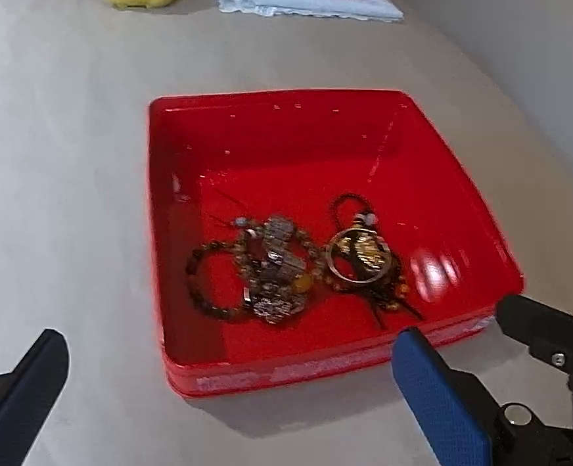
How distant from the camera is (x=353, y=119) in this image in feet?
1.27

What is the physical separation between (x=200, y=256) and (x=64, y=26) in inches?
19.41

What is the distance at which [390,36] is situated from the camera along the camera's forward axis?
0.63 m

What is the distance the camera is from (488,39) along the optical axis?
114.8 cm

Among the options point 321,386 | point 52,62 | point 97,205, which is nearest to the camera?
point 321,386

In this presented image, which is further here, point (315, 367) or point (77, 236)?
point (77, 236)

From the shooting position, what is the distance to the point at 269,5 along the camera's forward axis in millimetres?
606

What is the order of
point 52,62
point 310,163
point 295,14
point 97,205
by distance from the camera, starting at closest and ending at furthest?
point 97,205 < point 310,163 < point 52,62 < point 295,14

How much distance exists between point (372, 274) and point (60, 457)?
26.0 centimetres

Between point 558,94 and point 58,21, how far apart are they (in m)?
1.25

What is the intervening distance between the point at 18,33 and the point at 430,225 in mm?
663

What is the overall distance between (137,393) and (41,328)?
0.284 ft

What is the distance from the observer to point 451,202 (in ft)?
1.11

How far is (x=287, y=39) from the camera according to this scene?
557 millimetres

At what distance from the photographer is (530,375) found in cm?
28.5

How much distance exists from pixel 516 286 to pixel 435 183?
0.13 m

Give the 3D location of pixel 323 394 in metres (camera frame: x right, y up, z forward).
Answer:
(0.027, -0.109, 0.258)

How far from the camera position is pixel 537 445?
6.2 centimetres

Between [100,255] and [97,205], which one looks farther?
[97,205]

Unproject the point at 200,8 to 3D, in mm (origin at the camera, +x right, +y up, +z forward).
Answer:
(-135, 377, 592)

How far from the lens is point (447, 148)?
0.33 metres

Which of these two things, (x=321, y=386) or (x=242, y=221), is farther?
(x=242, y=221)

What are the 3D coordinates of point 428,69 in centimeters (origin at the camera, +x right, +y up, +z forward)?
(23.2, 25.4, 57.8)
